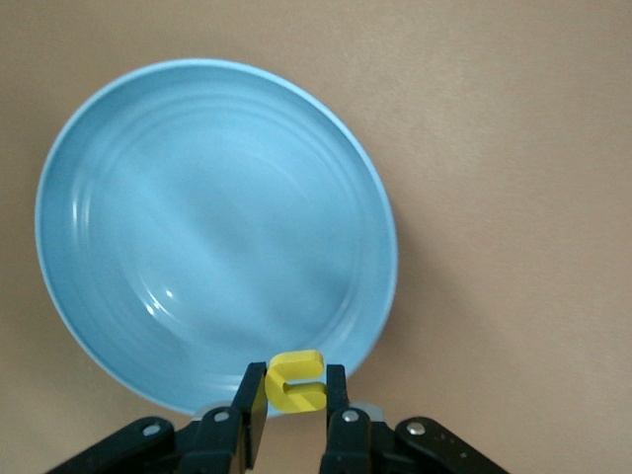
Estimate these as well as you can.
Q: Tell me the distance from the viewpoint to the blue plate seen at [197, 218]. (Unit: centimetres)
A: approx. 21.5 centimetres
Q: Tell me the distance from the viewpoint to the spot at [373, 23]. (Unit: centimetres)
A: approx. 18.8 centimetres
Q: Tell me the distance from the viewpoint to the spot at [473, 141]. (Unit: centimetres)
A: approx. 19.7 centimetres
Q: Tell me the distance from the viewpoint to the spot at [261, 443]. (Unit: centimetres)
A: approx. 25.8 centimetres
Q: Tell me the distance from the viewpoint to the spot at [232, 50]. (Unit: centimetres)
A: approx. 19.9 centimetres
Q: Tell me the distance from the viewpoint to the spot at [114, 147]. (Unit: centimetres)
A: approx. 20.3 centimetres
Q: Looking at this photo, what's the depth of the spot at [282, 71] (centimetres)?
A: approx. 19.9 centimetres
